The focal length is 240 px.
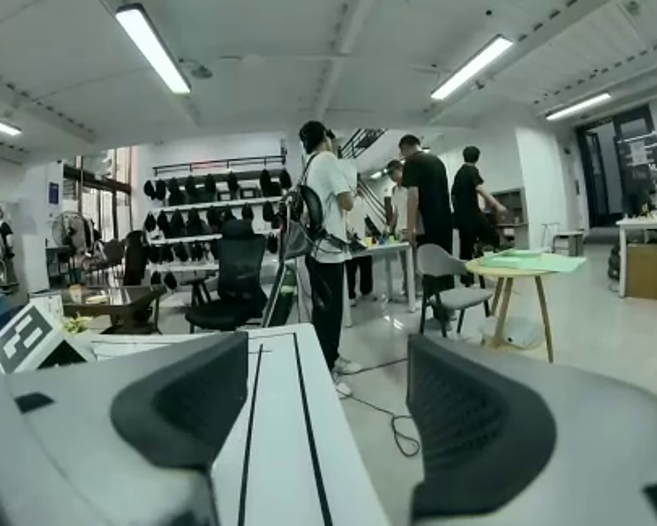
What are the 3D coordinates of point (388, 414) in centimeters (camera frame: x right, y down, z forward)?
(33.2, 86.0, 129.8)

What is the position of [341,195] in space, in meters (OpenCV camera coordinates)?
(0.073, -0.365, 1.297)

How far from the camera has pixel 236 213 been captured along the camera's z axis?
10.031 feet

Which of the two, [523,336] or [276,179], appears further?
[276,179]

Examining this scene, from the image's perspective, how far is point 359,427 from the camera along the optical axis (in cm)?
123.1

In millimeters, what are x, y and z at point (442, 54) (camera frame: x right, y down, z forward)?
(1380, -2375, 2067)

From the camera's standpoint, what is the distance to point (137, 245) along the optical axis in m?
2.05

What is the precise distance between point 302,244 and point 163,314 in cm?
280.7

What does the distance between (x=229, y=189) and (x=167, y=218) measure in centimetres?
92.5

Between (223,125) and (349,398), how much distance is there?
3.96 meters

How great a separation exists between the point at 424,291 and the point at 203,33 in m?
2.91

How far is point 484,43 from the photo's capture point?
70.16 inches

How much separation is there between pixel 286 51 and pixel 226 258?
2.22 meters

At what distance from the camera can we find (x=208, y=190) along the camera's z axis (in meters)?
2.89

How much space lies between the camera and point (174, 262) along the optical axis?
2.98m

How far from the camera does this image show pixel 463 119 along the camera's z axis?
3917 mm

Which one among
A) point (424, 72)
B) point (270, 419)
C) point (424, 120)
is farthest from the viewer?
point (424, 120)

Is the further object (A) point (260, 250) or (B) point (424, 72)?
(B) point (424, 72)

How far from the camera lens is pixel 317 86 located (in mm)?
2751

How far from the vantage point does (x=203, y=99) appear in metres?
2.63

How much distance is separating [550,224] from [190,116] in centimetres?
619.7

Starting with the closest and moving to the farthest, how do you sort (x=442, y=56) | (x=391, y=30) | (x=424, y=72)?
1. (x=391, y=30)
2. (x=442, y=56)
3. (x=424, y=72)

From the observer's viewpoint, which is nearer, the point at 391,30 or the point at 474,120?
the point at 391,30
